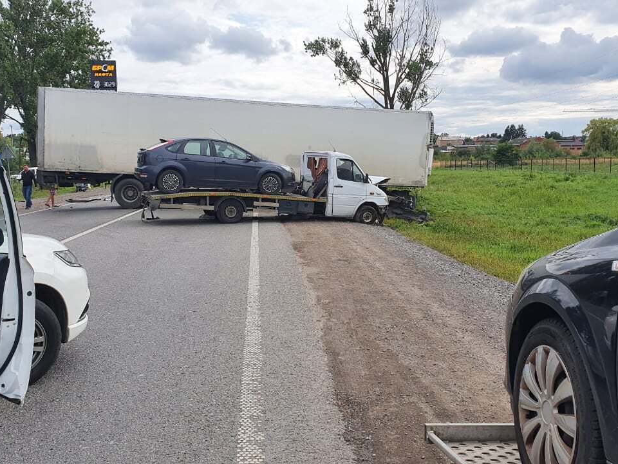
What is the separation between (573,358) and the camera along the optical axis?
2829 millimetres

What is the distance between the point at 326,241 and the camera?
14694 millimetres

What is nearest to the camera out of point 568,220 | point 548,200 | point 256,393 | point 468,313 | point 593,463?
point 593,463

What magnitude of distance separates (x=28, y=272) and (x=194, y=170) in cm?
1489

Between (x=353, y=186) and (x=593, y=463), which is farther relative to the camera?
(x=353, y=186)

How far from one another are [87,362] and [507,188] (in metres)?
35.4

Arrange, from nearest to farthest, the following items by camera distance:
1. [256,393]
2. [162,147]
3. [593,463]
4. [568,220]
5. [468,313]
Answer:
1. [593,463]
2. [256,393]
3. [468,313]
4. [162,147]
5. [568,220]

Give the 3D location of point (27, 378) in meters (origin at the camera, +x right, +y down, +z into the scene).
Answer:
(-1.61, 0.84, 3.85)

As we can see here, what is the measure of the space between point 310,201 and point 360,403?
14.5 metres

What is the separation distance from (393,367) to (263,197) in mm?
13469

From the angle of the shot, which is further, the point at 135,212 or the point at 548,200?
the point at 548,200

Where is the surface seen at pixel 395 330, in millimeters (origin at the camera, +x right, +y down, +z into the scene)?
(877, 994, 6808)

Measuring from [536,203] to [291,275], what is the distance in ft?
77.7

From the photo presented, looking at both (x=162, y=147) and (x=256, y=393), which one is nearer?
(x=256, y=393)

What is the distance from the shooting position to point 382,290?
9.02 meters

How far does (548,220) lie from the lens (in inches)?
946

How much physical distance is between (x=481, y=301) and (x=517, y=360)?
5273mm

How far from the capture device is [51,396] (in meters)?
4.85

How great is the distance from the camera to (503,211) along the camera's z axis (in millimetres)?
27883

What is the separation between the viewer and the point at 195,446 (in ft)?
13.1

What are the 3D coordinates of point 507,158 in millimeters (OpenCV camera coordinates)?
(21011, -7727, 71085)

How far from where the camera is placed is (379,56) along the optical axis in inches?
1449

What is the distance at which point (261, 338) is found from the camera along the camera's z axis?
21.1ft
